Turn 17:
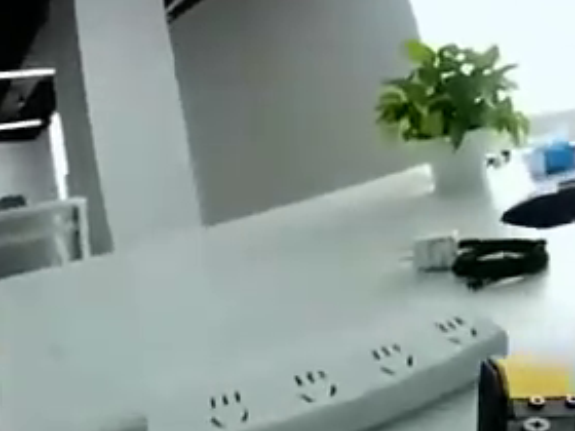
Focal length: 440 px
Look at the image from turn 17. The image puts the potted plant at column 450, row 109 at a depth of 0.9 m.
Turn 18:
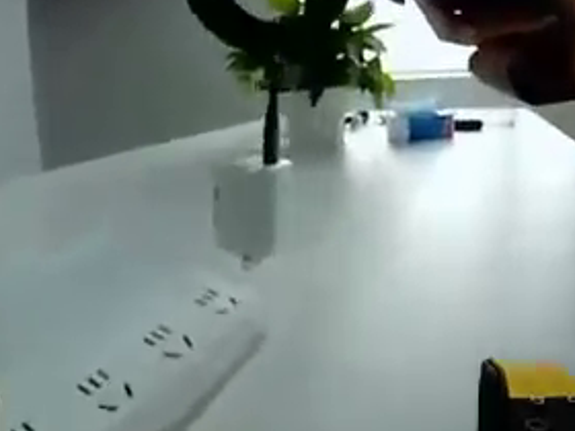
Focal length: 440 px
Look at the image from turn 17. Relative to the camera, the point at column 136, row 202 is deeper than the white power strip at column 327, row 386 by 2.6 m.
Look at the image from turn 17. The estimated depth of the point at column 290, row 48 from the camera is 2.7 m.
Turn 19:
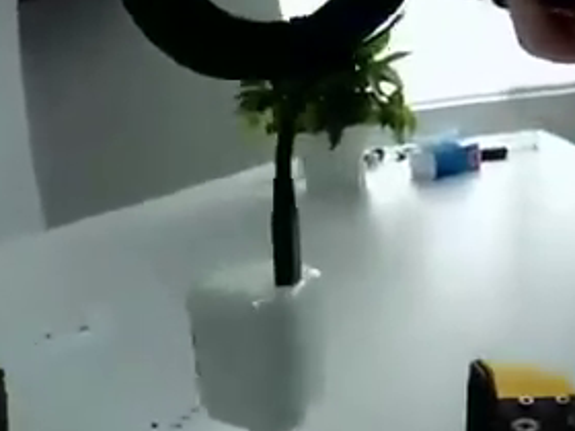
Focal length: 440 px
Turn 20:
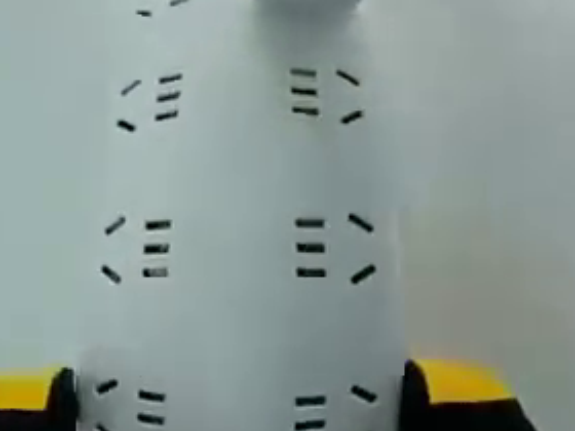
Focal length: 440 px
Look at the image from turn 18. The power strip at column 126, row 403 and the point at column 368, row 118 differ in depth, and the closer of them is the power strip at column 126, row 403.
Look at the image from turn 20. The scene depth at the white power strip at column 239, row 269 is 0.1 m.
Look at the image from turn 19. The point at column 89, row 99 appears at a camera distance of 2.6 m.
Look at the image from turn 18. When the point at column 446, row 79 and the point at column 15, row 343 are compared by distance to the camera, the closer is the point at column 15, row 343.
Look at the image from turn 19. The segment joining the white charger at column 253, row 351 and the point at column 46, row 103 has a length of 3.2 m.
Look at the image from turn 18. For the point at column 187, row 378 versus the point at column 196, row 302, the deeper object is the point at column 196, row 302.
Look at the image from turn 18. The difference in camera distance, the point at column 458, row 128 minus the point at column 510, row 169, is 0.4 m.
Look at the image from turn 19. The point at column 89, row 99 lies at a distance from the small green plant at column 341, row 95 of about 2.4 m.
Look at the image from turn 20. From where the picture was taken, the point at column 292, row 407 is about 0.1 m away.
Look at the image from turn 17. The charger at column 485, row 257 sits 0.4 m from the camera.
